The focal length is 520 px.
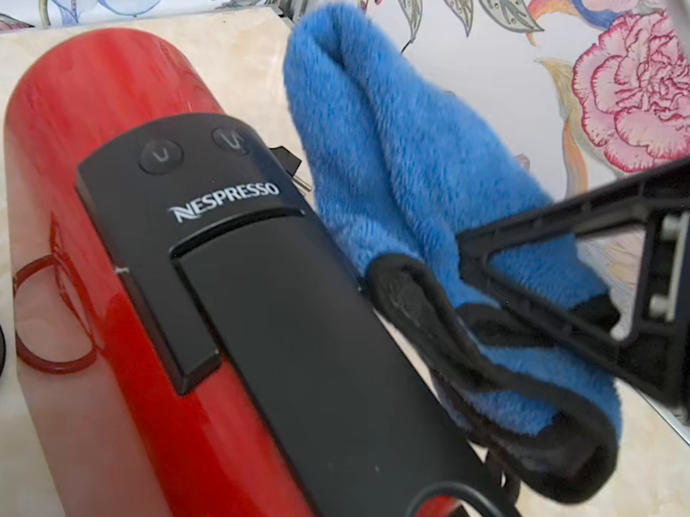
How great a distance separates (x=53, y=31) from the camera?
47.0 centimetres

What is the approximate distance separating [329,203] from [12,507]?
0.218 meters

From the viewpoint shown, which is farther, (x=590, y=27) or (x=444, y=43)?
(x=444, y=43)

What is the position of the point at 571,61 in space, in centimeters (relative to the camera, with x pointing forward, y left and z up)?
(49.5, -19.7, 16.4)

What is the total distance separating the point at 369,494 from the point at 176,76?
14.2 cm

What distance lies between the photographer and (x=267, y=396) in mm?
112

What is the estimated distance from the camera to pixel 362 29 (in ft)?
0.618

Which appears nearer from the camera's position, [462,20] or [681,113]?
[681,113]

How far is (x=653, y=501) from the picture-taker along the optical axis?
39.5 cm

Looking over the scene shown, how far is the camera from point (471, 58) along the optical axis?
0.563m

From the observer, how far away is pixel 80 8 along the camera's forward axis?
517 mm

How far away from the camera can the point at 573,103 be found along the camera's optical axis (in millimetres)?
504

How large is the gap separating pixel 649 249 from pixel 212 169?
0.126m

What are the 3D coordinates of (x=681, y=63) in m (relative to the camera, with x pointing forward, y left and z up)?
(0.442, -0.256, 0.141)

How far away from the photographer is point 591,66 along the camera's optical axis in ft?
1.594

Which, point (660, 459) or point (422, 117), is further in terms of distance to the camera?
point (660, 459)

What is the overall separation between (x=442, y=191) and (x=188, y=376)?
110 mm
